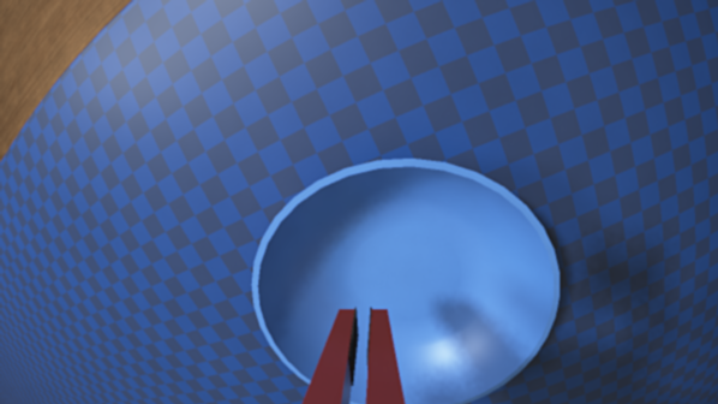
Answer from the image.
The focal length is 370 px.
From the jaws, how far left or right is the bowl at (416, 265)? I need it in cm. A rough figure will do. Write numbers in words.
Right: two centimetres.
Give the distance from the end effector fingertips to the spot at (470, 153). I need it in cm. A rough figure will do. Write numbers in words.
Nine centimetres.
Exercise: find the lateral displacement from the fingertips to the spot at (532, 352). I need it in cm. A rough figure will do. Write numbers in words.
Right: eight centimetres.
Tell me whether the jaws would still fall short of the bowl at (416, 265) once pushed 10 centimetres along their axis.
No.
